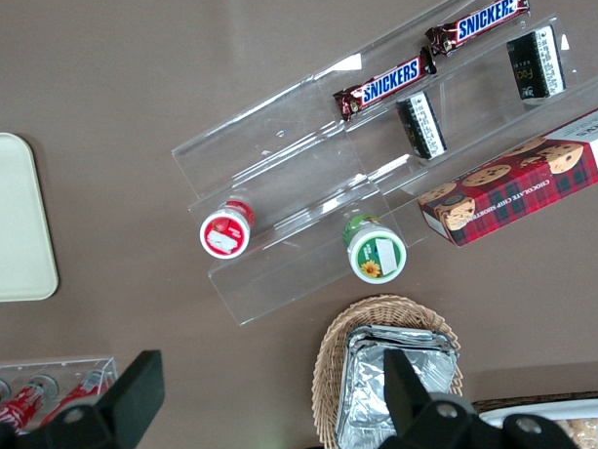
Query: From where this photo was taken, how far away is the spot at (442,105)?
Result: It's 54.3 cm away.
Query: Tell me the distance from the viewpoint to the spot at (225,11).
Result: The spot at (225,11) sits about 51.4 cm away.
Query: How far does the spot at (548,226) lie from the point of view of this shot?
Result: It's roughly 59.3 cm from the lens.
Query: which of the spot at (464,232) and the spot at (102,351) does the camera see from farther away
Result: It would be the spot at (102,351).
